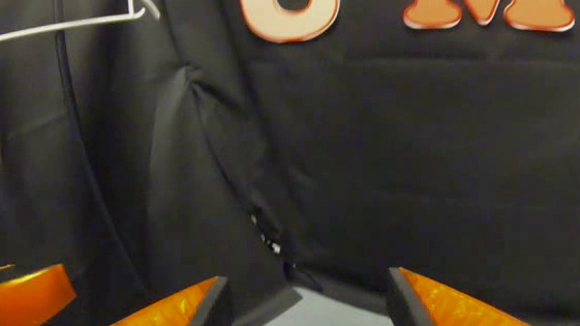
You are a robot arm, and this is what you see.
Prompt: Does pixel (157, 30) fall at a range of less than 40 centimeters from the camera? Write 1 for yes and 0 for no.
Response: 0

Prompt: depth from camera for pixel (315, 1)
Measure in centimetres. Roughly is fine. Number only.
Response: 69

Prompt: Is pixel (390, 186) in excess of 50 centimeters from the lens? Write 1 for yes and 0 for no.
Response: 1

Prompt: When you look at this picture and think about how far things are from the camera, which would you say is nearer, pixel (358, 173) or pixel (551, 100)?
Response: pixel (551, 100)

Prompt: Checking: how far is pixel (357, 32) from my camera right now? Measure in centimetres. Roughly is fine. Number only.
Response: 68

